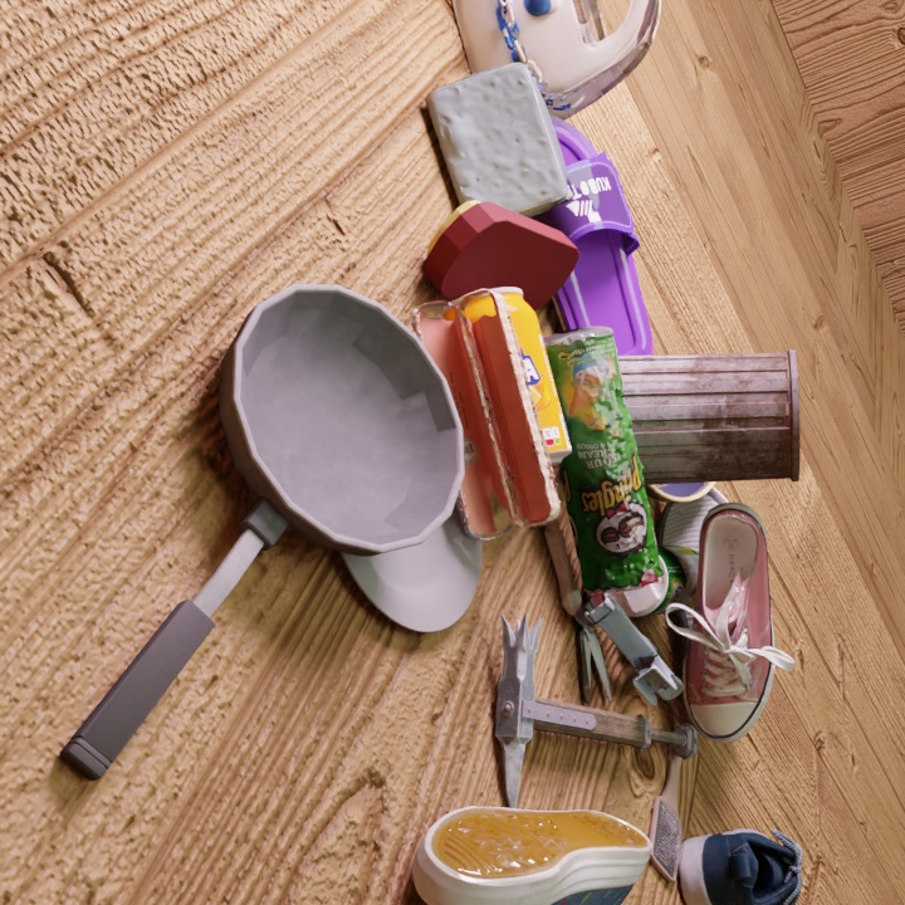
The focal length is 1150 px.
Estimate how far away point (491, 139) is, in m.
0.99
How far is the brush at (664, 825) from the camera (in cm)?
106.6
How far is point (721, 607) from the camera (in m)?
1.02
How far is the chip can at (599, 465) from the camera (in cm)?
98.1
